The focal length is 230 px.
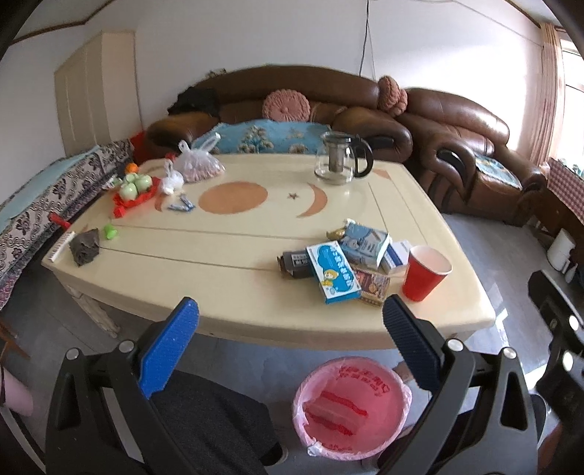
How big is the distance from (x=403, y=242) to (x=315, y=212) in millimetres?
239

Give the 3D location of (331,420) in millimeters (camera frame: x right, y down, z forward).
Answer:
(122, 563, 525)

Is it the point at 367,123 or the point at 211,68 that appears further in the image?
the point at 211,68

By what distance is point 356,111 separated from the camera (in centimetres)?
136.1

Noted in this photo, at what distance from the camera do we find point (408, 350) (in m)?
0.082

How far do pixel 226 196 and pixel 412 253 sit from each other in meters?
0.524

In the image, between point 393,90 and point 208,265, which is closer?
point 208,265

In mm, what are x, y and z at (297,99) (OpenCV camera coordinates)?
(42, -1057, 1516)

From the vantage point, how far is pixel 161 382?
68 mm

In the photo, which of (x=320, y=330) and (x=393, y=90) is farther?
(x=393, y=90)

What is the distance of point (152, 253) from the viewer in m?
0.458

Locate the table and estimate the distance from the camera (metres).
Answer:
[232, 256], 0.460 metres

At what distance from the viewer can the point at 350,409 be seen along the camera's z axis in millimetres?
538

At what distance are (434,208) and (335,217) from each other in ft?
1.153

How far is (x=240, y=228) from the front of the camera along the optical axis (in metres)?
0.533

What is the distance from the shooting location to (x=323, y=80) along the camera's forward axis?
1.521 m

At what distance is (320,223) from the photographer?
0.549 metres

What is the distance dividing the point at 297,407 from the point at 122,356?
44.7cm
